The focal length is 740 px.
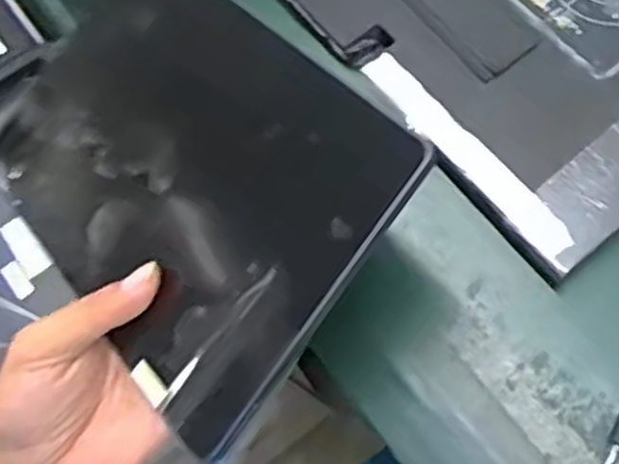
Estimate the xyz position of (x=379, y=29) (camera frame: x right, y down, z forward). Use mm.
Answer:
(46, -132, 480)

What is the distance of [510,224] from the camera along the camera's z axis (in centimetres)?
41.6

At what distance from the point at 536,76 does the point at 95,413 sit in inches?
11.75

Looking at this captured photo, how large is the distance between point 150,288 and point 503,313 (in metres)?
0.19

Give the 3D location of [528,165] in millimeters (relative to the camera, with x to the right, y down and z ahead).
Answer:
(129, -39, 423)

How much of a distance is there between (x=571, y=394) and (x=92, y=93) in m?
0.31

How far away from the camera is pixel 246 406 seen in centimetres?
33.4

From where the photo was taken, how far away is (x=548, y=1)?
450 mm

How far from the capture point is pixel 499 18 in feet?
1.50

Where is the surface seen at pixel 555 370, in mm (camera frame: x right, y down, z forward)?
(139, 79, 410)

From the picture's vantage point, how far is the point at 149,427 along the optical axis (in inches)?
15.65

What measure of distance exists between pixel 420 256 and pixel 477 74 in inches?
4.74

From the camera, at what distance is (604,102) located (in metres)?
0.42

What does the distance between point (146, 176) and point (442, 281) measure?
0.17 m

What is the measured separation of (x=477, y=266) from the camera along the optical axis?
43.8 cm

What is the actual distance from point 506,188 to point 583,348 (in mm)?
103

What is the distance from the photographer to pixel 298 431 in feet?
3.42

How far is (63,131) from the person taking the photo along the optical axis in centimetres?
44.7
